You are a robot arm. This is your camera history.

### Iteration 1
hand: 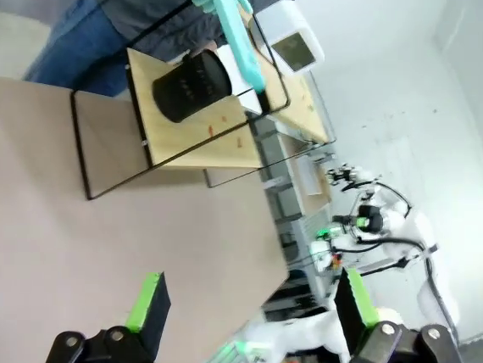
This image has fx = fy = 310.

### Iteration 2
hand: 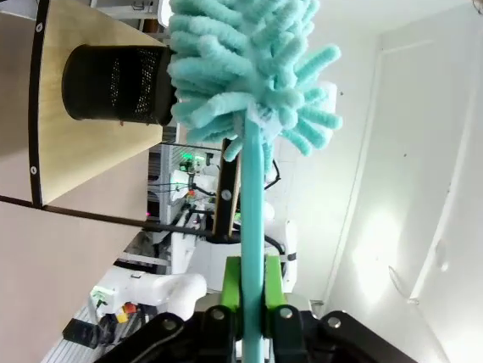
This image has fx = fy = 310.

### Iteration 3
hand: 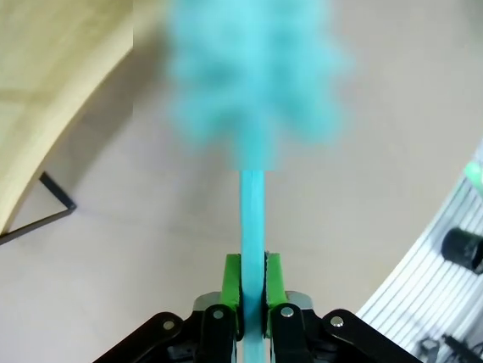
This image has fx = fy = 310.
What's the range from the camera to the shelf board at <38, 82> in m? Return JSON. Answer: {"value_m": 0.17}
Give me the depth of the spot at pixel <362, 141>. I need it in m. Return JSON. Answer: {"value_m": 0.37}
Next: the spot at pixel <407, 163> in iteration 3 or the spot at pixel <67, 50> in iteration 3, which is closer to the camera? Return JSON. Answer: {"value": "spot at pixel <67, 50> in iteration 3"}
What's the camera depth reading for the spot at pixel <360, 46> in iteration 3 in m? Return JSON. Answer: {"value_m": 0.36}
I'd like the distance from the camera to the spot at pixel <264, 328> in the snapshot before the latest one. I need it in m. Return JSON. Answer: {"value_m": 0.12}
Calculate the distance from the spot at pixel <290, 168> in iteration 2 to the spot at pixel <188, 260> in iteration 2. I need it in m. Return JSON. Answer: {"value_m": 1.50}
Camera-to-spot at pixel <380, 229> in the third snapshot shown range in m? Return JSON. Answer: {"value_m": 0.38}
